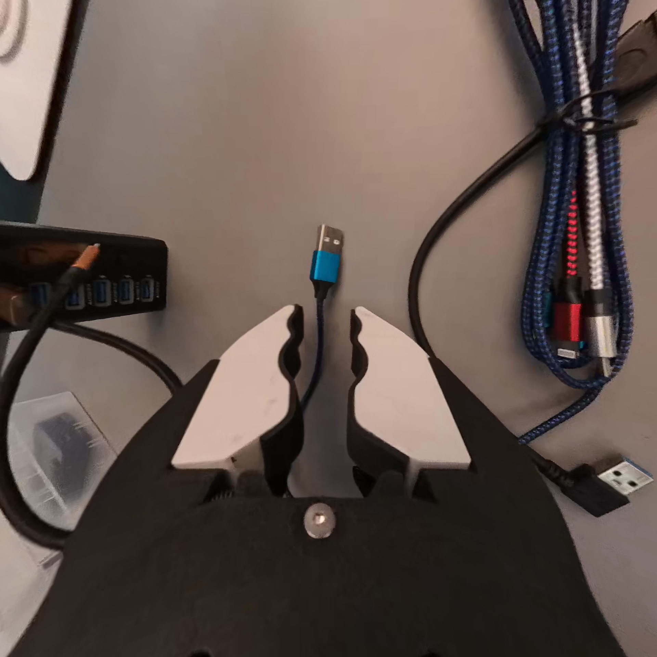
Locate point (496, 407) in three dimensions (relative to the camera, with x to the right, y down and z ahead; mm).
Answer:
(78, 37, 129)

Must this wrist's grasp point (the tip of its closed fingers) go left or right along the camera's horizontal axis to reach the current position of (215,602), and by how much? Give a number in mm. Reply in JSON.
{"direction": "left", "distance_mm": 17}

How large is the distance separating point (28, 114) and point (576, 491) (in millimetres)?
430

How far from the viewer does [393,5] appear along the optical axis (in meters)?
0.116

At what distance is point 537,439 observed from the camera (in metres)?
0.125

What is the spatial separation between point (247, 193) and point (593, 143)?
0.151 metres

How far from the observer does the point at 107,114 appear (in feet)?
0.629

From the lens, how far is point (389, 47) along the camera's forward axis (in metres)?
0.119

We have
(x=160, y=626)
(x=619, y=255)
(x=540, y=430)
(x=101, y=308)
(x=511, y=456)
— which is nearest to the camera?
(x=160, y=626)

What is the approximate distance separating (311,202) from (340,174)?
2.0 cm

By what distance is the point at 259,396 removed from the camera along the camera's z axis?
0.262 ft

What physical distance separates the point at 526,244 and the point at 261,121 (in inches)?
5.70

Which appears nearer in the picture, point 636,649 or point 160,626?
point 160,626

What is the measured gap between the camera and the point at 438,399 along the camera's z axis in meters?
0.079

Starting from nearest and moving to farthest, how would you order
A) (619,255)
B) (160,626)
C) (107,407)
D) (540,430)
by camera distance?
(160,626) → (619,255) → (540,430) → (107,407)

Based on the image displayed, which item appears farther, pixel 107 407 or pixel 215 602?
pixel 107 407

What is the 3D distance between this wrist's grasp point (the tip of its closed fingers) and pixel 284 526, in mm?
105

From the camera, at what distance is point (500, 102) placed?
4.25 inches

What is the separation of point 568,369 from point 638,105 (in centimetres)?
9.6

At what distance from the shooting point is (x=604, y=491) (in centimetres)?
11.0

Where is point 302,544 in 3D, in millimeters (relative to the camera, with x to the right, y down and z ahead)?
(-4, 37, 47)

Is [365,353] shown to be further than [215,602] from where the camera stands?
Yes

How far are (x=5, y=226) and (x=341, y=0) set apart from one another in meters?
0.180

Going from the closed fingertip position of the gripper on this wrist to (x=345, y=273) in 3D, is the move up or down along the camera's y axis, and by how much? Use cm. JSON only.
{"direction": "up", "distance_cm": 2.0}

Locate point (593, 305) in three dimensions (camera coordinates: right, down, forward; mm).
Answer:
(87, -8, 90)

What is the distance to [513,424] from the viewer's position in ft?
0.419

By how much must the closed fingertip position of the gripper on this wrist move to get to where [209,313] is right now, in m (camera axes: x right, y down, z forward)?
(-0.082, -0.001, 0.046)
